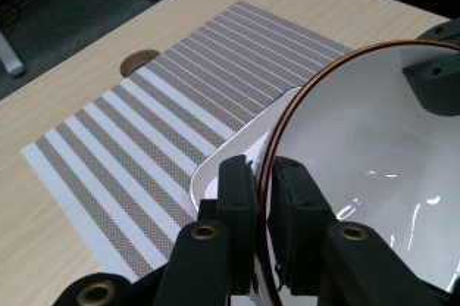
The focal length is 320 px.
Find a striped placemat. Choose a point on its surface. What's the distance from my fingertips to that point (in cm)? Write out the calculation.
Where the fingertips would meet: pixel (259, 189), depth ≈ 11.4 cm
Striped placemat: pixel (116, 159), depth ≈ 28.4 cm
Forward = object depth - fingertip depth = 28.4 - 11.4 = 17.0 cm
Right of the fingertips ≈ -11.3 cm
Down from the fingertips ≈ -1.5 cm
Distance = √(forward² + right² + down²) = √(17.0² + (-11.3)² + (-1.5)²) = 20.5 cm
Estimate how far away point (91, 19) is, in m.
1.579
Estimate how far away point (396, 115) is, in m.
0.129
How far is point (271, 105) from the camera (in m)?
0.267
